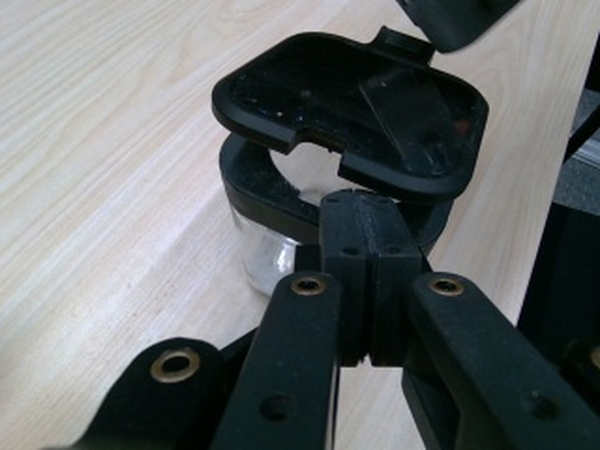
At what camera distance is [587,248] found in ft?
0.92

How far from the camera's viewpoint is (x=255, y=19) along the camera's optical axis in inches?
12.18

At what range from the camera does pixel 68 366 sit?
0.17 metres

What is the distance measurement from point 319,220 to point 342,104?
4.7cm

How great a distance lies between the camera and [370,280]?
85 millimetres

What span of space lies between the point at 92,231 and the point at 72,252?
0.01 meters

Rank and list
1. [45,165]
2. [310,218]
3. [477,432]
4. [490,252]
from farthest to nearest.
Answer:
[45,165], [490,252], [310,218], [477,432]

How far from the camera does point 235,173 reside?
12.6cm

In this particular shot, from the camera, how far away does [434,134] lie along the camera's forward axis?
0.13 m

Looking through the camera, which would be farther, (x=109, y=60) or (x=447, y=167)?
(x=109, y=60)

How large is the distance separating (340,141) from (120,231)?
0.13m

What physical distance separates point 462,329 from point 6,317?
19.5 centimetres

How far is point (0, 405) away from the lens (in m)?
0.16

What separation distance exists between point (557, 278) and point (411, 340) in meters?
0.25

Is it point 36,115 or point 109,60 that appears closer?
point 36,115

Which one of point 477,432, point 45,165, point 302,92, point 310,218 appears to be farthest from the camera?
point 45,165

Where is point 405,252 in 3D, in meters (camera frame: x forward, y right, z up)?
(0.082, 0.022, -0.006)

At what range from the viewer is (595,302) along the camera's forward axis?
0.26 m

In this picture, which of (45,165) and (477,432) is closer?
(477,432)

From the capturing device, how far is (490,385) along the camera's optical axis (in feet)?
0.16

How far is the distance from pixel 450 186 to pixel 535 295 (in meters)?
0.19

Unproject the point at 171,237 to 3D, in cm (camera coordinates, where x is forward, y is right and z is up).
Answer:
(20.5, -6.3, -0.6)

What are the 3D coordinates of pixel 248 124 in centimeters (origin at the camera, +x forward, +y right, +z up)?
(12.2, -1.5, 3.0)
